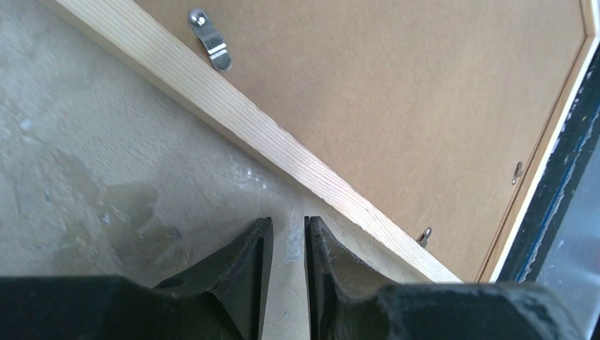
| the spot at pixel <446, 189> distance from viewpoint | 23.0 cm. |
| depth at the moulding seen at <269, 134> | 13.6 cm. |
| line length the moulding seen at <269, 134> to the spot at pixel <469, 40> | 17.3 cm. |
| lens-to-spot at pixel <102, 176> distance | 10.9 cm. |
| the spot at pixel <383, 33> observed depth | 16.9 cm. |
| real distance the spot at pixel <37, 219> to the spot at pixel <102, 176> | 2.3 cm. |
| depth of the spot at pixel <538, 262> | 38.0 cm. |
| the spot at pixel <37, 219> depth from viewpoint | 10.1 cm. |
